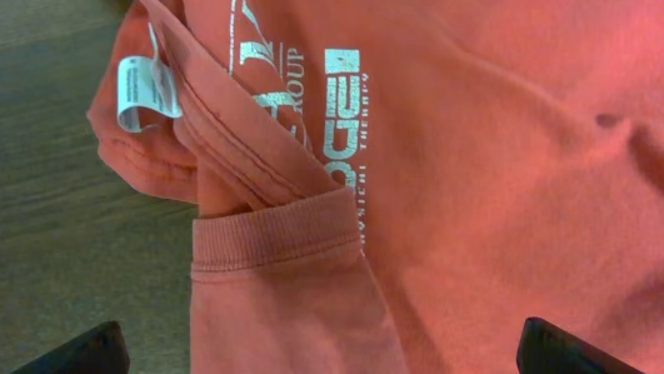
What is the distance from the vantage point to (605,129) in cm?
17.0

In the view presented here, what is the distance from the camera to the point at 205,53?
16.2cm

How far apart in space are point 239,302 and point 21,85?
0.17 m

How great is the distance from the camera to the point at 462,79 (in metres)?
0.18

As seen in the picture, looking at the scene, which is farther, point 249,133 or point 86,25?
point 86,25

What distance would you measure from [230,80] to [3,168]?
13.4cm

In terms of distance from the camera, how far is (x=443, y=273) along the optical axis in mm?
159

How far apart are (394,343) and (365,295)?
0.02m

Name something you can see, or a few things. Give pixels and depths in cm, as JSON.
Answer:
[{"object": "ribbed collar", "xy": [275, 228], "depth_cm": 14.5}, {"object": "neck label", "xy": [149, 91], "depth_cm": 16.4}, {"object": "white lettering", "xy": [328, 110], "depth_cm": 17.8}]

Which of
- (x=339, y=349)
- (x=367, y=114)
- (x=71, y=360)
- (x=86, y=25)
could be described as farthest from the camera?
(x=86, y=25)

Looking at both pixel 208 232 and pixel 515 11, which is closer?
pixel 208 232

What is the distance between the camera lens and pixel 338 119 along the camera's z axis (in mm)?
177

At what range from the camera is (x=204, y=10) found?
0.564 ft

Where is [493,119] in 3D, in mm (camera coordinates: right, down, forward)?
(68, -28, 172)

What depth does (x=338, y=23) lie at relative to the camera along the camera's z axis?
0.639ft

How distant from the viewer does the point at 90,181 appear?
0.625ft

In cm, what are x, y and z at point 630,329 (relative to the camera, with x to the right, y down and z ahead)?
(11.0, 5.3, 14.8)

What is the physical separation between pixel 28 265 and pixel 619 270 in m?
0.25
